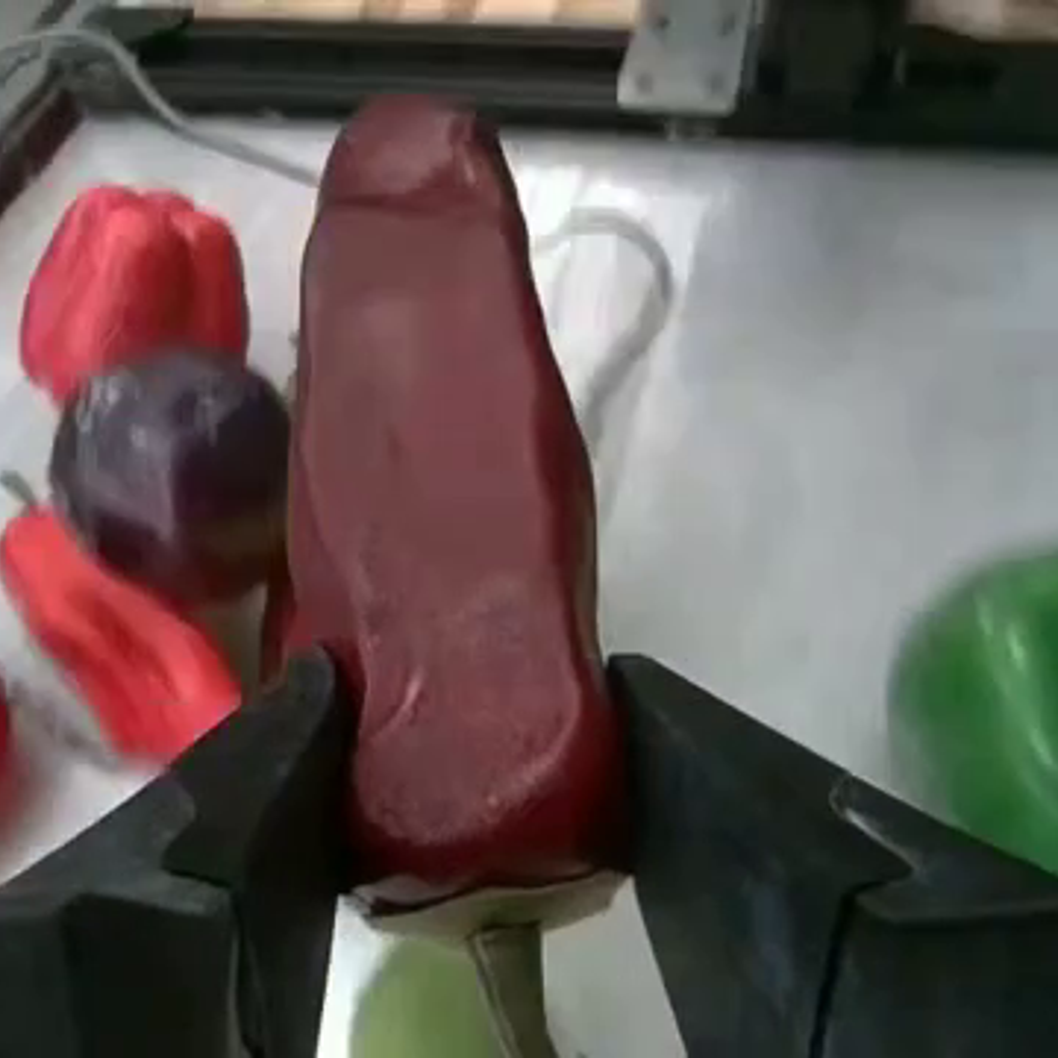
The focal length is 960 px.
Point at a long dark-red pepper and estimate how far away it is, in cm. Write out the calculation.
Position in the image: (442, 530)
Endpoints: (288, 531), (595, 497)
Size in the image = sqrt((595 - 288)**2 + (531 - 497)**2) = 309 px
Physical size ~ 3.7 cm
Depth = focal length * physical size / size in the image = 960 * 3.7 / 309 = 11.5 cm
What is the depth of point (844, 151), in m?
0.39
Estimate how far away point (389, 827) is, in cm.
8.8
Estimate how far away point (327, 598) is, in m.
0.11
